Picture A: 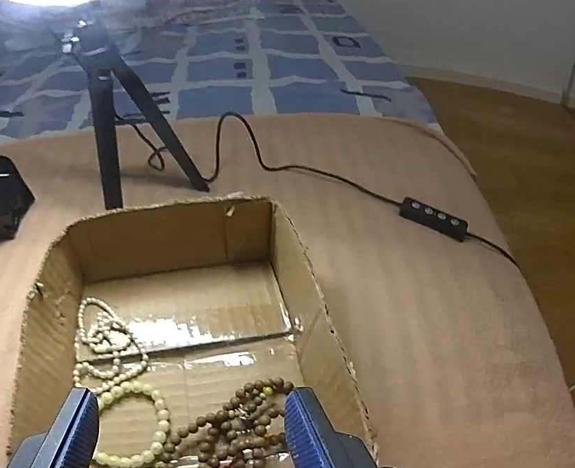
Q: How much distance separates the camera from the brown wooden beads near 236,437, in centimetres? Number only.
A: 23.4
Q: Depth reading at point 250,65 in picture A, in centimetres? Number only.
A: 75.2
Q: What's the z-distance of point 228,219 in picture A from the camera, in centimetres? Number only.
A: 32.1
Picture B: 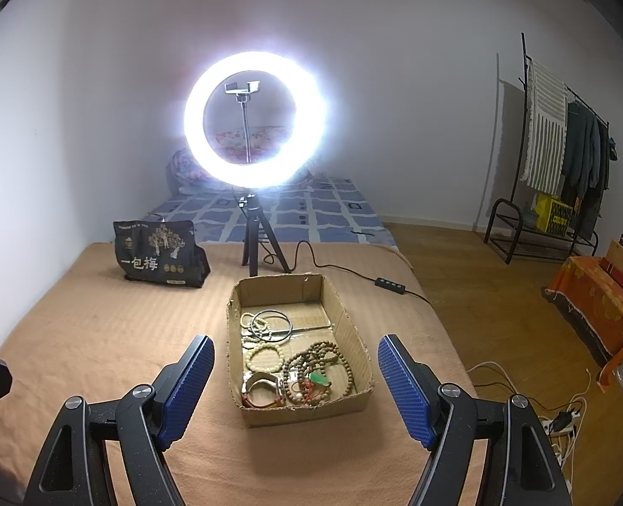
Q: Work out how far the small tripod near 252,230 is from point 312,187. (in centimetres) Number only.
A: 95.2
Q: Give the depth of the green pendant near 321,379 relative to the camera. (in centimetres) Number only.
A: 33.0
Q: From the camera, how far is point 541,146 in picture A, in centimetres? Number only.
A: 131.2
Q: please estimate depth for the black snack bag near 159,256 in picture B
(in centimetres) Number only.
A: 51.0
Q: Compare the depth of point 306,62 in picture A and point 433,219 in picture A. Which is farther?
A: point 306,62 in picture A
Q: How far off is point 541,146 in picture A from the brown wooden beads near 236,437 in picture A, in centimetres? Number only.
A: 149.3
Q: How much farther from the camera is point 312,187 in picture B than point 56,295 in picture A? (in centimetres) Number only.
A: 113.8
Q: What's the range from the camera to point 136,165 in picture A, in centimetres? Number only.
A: 46.7
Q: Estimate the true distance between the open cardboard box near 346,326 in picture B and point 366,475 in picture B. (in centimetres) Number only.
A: 22.1
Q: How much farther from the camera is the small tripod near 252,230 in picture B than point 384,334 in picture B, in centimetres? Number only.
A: 7.4
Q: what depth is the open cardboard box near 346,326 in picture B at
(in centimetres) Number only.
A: 38.4
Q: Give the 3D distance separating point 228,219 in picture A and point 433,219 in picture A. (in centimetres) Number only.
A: 20.2
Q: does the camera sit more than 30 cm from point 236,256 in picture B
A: yes
